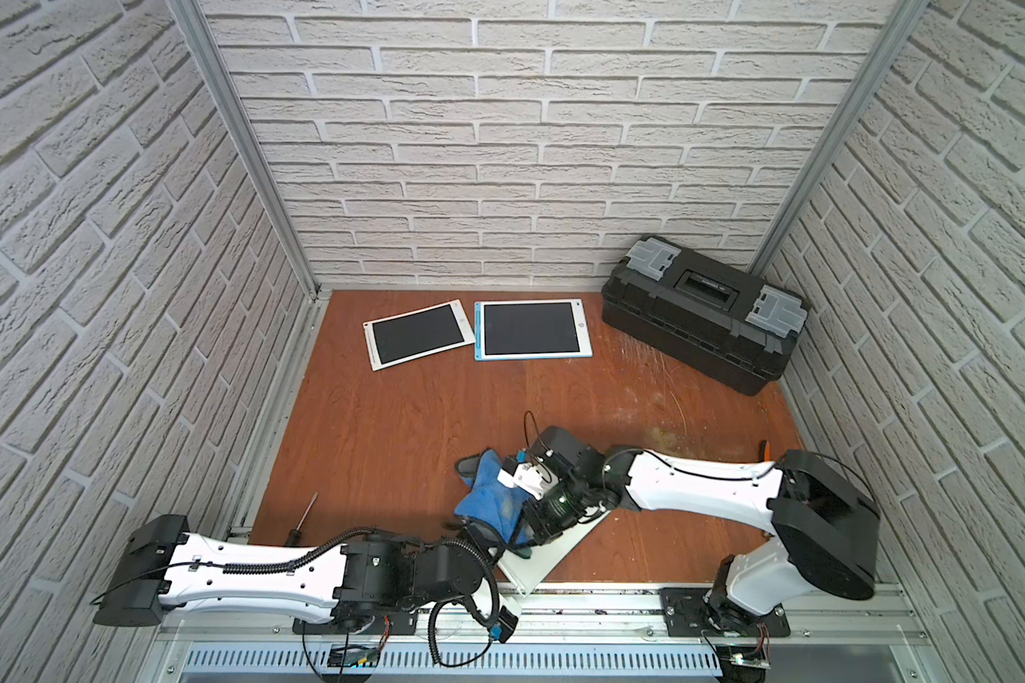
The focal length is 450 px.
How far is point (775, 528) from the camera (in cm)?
43.9
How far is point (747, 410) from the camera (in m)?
1.008
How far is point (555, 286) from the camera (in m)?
1.255
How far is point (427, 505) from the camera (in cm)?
87.0
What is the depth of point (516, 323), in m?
1.154
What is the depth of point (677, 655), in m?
0.723
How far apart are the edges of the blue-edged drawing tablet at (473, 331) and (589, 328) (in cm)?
29.2
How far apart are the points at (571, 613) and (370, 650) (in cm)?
33.5
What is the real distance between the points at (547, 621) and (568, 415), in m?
0.397
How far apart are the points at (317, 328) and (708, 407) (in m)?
0.955
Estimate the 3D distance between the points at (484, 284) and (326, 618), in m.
0.847
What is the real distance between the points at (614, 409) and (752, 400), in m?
0.315
